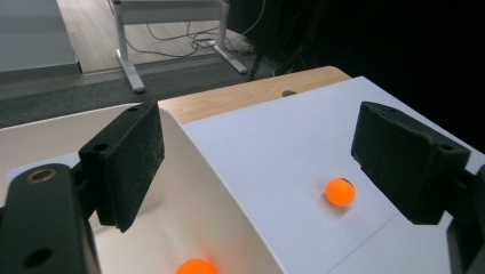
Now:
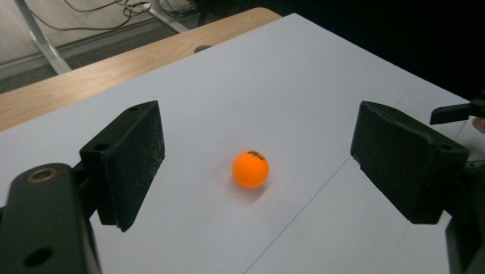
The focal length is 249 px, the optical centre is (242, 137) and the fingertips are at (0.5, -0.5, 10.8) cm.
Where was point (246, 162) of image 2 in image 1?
[339, 185]
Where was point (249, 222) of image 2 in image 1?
[338, 230]
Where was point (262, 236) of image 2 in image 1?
[348, 243]
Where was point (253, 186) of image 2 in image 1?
[342, 205]
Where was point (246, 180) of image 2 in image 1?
[339, 199]
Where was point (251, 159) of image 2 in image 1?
[343, 183]
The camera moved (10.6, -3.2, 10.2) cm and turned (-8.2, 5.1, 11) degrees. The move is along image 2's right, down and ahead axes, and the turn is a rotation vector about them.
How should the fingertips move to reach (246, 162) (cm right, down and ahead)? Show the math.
In image 1: (339, 185)
Lens distortion: small
With the camera's turn undone = (339, 185) rotated by (8.2, -5.1, -11) degrees = (317, 132)
Disparity in x = 317 - 246 = 71 px
Pixels from centre = 317 - 242 = 75 px
Depth = (focal length * move right - pixels from centre * move ahead) / disparity = (249 * 10.6 - 75 * 10.2) / 71 = (2639.4 - 765) / 71 = 1874.4 / 71 = 26.4 cm
Right of the camera = (x - centre x) * depth / focal length = (246 - 242) * 26.4 / 249 = 0.4 cm
Down from the camera = (y - centre y) * depth / focal length = (162 - 137) * 26.4 / 249 = 2.7 cm
Offset = (right, down, depth) - fingertips = (0.4, 2.7, 26.4) - (0.5, -0.5, 10.8) = (-0.1, 3.2, 15.6) cm
Is that point where the fingertips would close? no
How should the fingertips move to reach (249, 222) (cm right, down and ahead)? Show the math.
In image 1: (338, 230)
Lens distortion: small
With the camera's turn undone = (338, 230) rotated by (8.2, -5.1, -11) degrees = (322, 173)
Disparity in x = 322 - 249 = 73 px
Pixels from centre = 322 - 242 = 80 px
Depth = (focal length * move right - pixels from centre * move ahead) / disparity = (249 * 10.6 - 80 * 10.2) / 73 = (2639.4 - 816) / 73 = 1823.4 / 73 = 25.0 cm
Right of the camera = (x - centre x) * depth / focal length = (249 - 242) * 25.0 / 249 = 0.7 cm
Down from the camera = (y - centre y) * depth / focal length = (222 - 137) * 25.0 / 249 = 8.5 cm
Offset = (right, down, depth) - fingertips = (0.7, 8.5, 25.0) - (0.5, -0.5, 10.8) = (0.2, 9.0, 14.2) cm
Is that point where the fingertips would close? no
